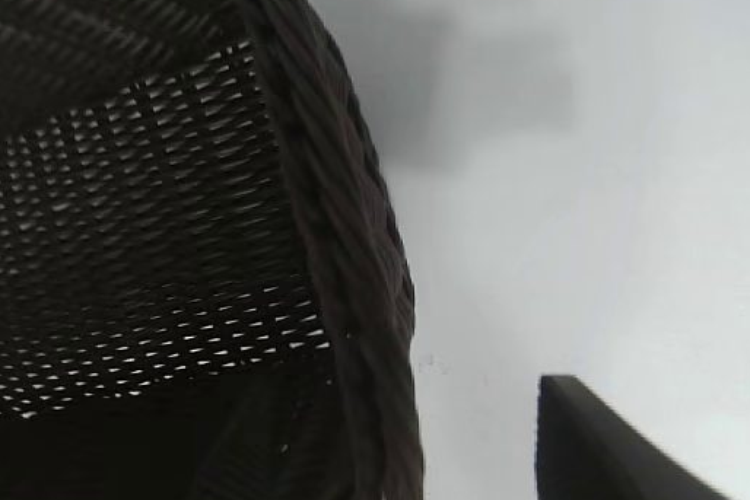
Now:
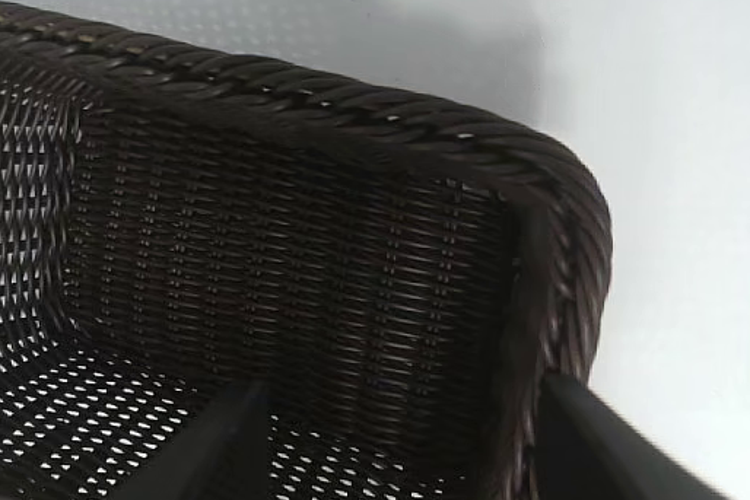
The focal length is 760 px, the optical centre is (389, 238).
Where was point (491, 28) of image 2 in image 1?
[494, 27]
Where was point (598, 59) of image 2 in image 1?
[602, 60]
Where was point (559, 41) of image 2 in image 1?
[563, 41]
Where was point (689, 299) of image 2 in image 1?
[688, 303]
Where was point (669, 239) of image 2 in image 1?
[668, 243]
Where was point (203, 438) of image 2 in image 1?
on the gripper
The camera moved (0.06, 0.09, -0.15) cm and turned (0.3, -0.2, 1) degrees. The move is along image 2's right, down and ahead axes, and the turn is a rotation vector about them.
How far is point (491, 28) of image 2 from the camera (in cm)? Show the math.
Same point in image 1: (494, 27)
Lens distortion: small
With the camera's turn undone = (494, 27) rotated by (-0.3, 0.2, -1) degrees = (493, 29)
Shift in x = 493 − 491 = 2 px, too small to triangulate
Depth ≈ 31.0 cm
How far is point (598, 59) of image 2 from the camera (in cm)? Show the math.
Same point in image 1: (602, 60)
Lens distortion: small
With the camera's turn undone = (602, 60) rotated by (-0.3, 0.2, -1) degrees = (601, 60)
Shift in x = 601 − 598 = 3 px, too small to triangulate
Depth ≈ 30.1 cm
